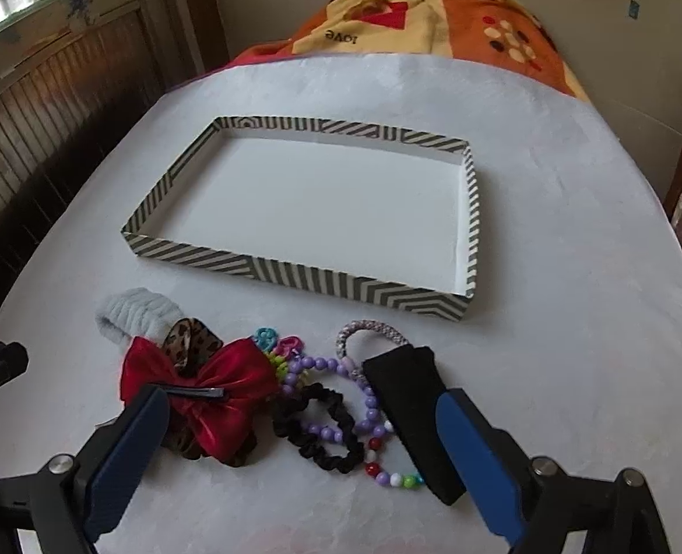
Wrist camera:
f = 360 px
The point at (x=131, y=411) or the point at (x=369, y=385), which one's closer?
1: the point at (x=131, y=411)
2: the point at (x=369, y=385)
1
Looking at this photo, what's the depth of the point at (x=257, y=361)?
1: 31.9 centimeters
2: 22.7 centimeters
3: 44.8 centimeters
2
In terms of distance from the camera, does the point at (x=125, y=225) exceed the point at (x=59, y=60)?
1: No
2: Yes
1
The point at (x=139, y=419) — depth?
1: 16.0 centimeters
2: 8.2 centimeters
2
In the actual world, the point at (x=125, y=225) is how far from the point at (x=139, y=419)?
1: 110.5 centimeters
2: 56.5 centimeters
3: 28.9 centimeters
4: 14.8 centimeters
3
